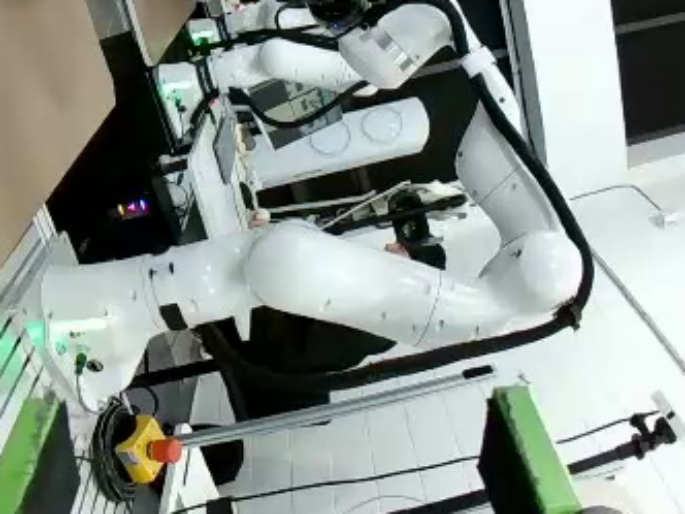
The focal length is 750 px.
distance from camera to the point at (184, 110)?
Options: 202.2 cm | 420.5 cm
202.2 cm
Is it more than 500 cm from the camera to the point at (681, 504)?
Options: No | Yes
No
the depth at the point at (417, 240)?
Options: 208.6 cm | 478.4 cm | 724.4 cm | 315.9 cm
208.6 cm
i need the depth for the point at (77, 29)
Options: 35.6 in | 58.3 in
35.6 in
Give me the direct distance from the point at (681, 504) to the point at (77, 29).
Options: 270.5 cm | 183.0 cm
270.5 cm
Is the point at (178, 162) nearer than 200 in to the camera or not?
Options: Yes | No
Yes
